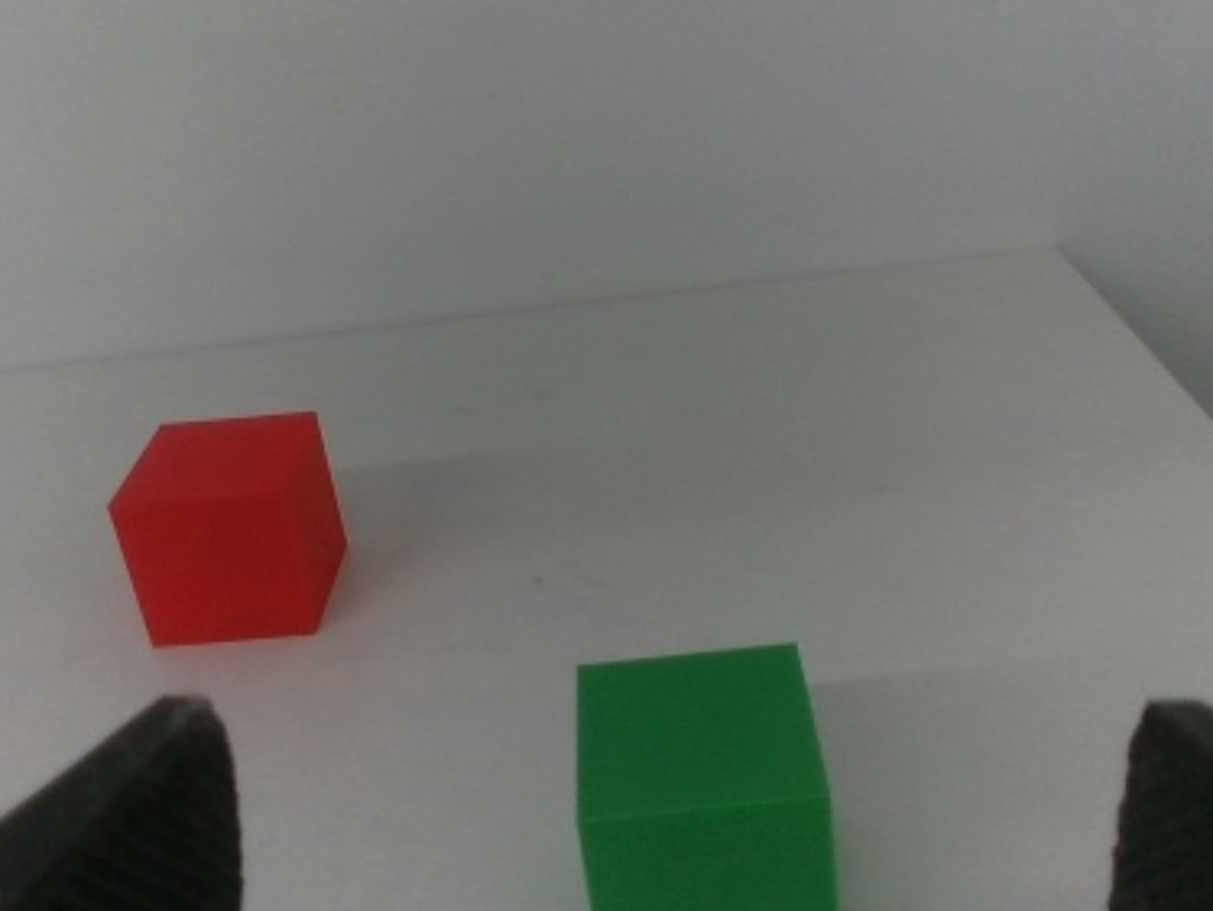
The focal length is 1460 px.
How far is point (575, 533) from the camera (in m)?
0.468
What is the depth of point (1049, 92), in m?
0.608
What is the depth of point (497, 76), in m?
0.598
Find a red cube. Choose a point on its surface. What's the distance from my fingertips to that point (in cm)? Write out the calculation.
Where the fingertips would meet: pixel (672, 808), depth ≈ 11.9 cm
Red cube: pixel (225, 500), depth ≈ 41.4 cm
Forward = object depth - fingertip depth = 41.4 - 11.9 = 29.5 cm
Right of the fingertips ≈ -10.8 cm
Down from the fingertips ≈ -0.7 cm
Distance = √(forward² + right² + down²) = √(29.5² + (-10.8)² + (-0.7)²) = 31.4 cm
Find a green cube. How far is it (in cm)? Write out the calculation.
Position in the image: (702, 773)
Edges: (578, 830), (827, 810)
Size in the image = √((827 - 578)² + (830 - 810)²) = 250 px
True size ≈ 4.7 cm
Depth = focal length · true size / size in the image = 1460 · 4.7 / 250 = 27.4 cm
